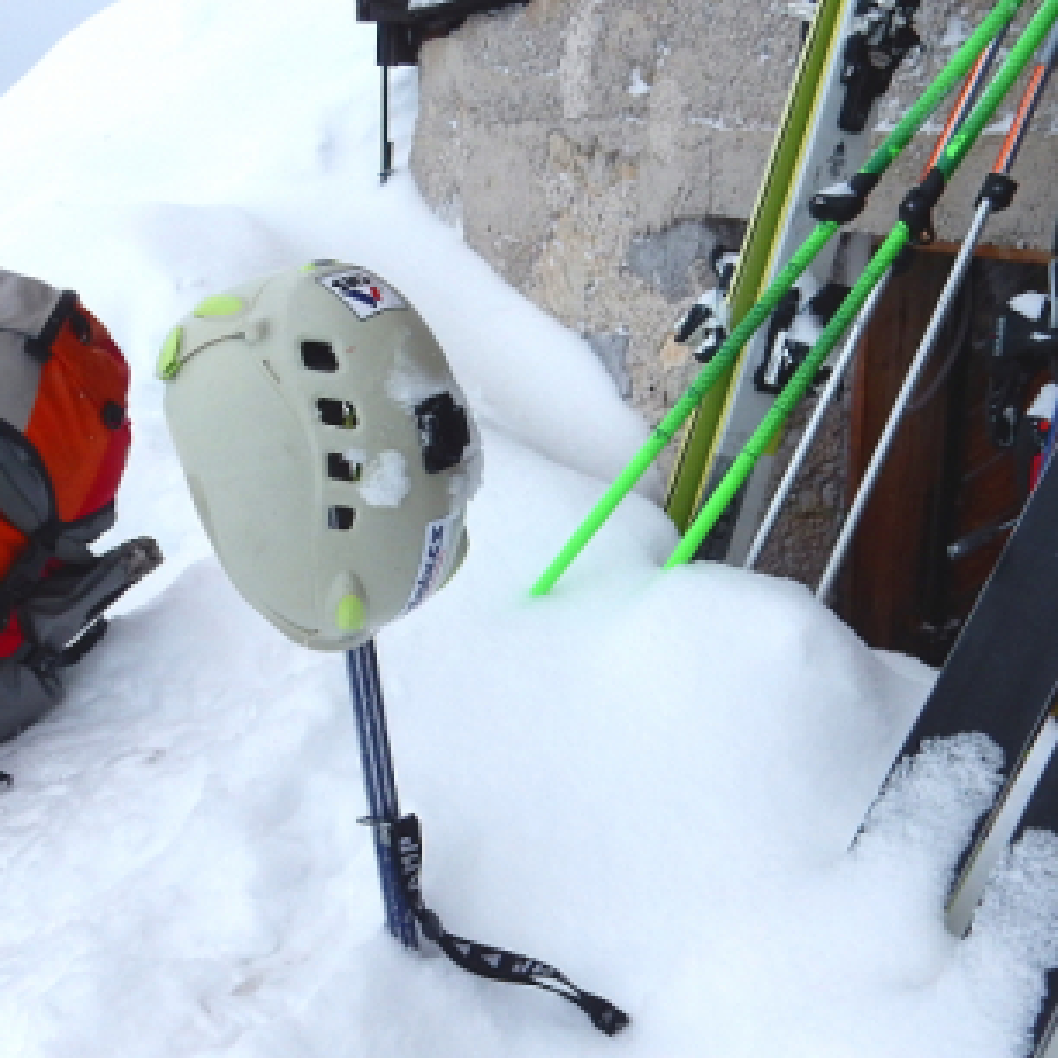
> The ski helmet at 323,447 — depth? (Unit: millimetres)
770
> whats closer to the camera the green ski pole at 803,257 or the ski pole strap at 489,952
ski pole strap
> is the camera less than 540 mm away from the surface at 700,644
No.
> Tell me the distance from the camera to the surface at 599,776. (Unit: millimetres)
1064
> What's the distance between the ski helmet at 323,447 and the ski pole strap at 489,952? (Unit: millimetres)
369
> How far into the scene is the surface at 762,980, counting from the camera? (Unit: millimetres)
889
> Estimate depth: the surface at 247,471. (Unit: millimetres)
783
